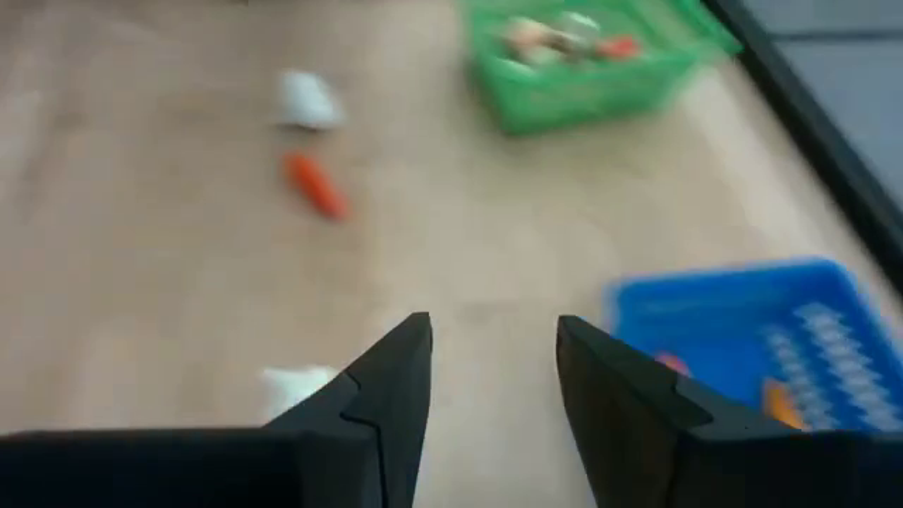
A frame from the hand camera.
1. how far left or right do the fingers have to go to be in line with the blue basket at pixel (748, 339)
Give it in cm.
Right 14.5 centimeters
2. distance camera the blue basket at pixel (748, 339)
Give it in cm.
24.0 centimeters
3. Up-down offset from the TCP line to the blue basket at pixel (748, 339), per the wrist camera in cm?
Down 7.0 centimeters
